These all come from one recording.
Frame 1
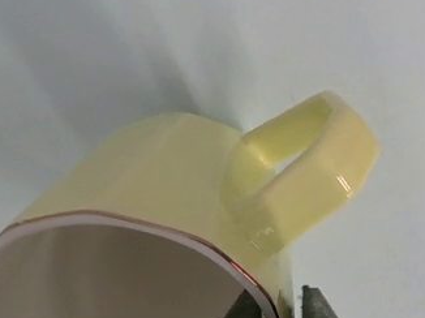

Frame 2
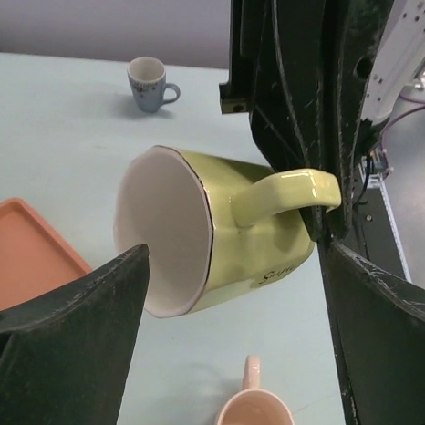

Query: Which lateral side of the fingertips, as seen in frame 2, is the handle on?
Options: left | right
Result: right
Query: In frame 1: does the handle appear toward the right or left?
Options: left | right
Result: right
